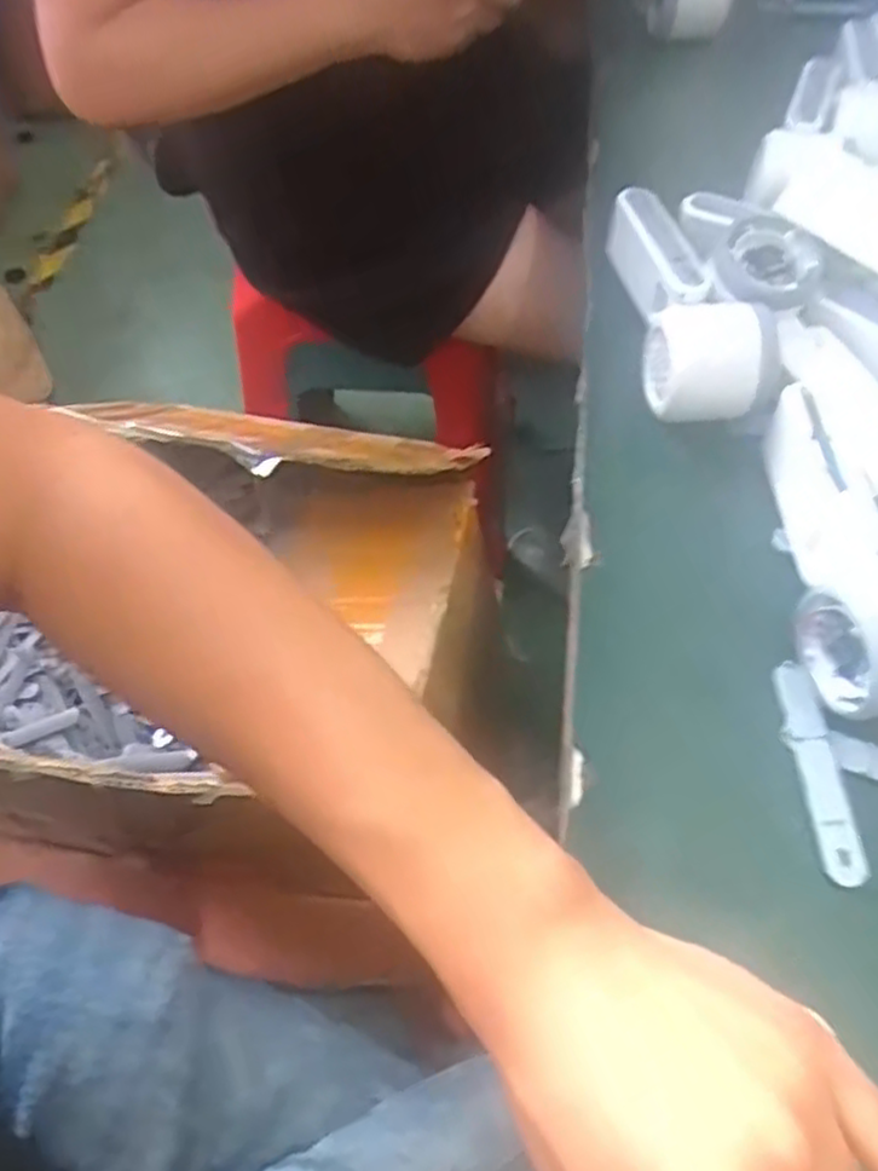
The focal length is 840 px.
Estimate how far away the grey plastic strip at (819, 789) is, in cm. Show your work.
Edges: (788, 661), (859, 887)
True size ≈ 10.0 cm
Size in pixels = √((859 − 788)² + (887 − 661)²) = 237 px
Depth = focal length × true size ÷ size in pixels = 840 × 10.0 ÷ 237 = 35.4 cm
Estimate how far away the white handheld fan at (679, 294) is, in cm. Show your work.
Edges: (641, 187), (703, 421)
True size ≈ 13.4 cm
Size in pixels = √((703 − 641)² + (421 − 187)²) = 242 px
Depth = focal length × true size ÷ size in pixels = 840 × 13.4 ÷ 242 = 46.5 cm
